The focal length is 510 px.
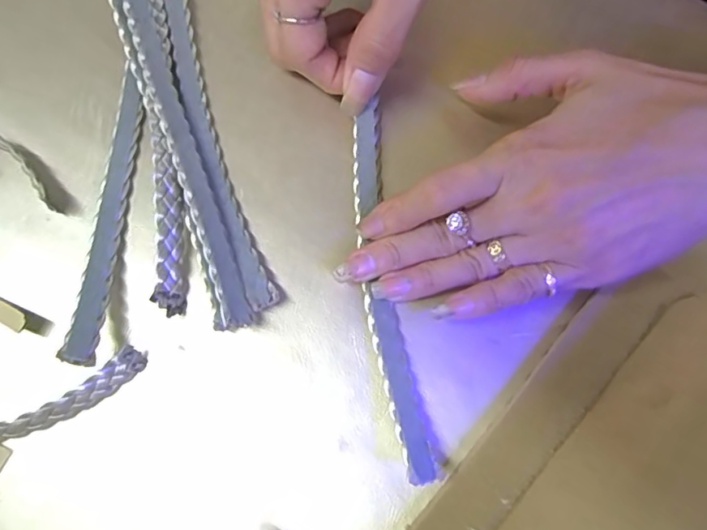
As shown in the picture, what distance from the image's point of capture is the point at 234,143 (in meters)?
0.248

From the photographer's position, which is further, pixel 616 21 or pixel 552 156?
pixel 616 21

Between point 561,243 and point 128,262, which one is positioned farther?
point 128,262

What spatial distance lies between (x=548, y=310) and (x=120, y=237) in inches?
7.64

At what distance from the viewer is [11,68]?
0.862ft

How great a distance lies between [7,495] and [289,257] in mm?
149

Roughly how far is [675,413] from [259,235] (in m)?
0.175

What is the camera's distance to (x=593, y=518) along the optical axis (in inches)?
5.89

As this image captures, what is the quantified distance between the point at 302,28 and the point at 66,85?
0.128 m

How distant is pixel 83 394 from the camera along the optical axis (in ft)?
0.685

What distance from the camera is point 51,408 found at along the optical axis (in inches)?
8.15

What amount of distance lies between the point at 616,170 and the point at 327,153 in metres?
0.126

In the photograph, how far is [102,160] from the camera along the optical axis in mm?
248

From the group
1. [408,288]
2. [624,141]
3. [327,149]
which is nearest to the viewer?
[624,141]

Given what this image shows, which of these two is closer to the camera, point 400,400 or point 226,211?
point 400,400

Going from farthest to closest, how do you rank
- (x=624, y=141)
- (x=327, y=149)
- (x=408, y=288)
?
(x=327, y=149)
(x=408, y=288)
(x=624, y=141)

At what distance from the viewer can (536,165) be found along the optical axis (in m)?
0.194

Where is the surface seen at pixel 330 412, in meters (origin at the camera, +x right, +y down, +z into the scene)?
(-0.010, 0.062, 0.213)

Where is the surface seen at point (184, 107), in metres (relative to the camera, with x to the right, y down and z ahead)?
(-0.080, -0.075, 0.246)

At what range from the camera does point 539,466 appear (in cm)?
19.6

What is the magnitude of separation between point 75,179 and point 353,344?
15.3 cm

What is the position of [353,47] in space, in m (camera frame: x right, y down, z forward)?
(0.000, -0.092, 0.219)

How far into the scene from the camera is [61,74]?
259 millimetres
